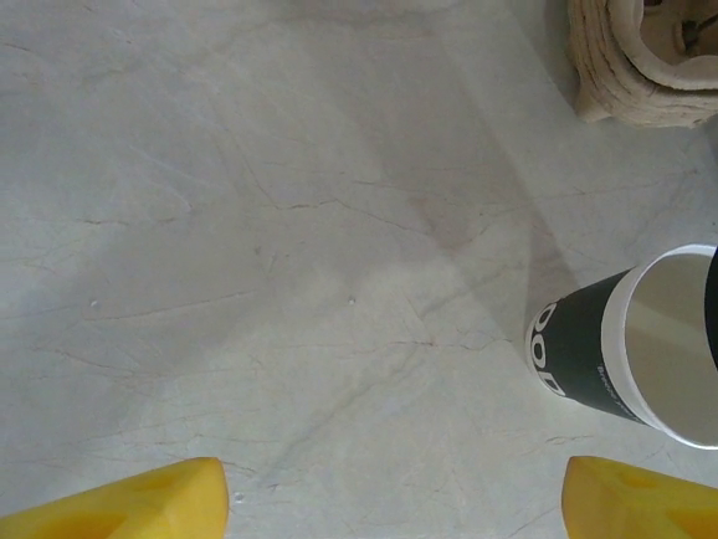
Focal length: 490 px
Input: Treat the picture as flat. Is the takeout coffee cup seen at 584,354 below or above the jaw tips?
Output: above
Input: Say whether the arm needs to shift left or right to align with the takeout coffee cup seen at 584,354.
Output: right
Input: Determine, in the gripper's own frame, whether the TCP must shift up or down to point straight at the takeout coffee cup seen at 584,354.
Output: down
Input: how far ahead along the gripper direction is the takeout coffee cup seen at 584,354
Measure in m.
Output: 0.128
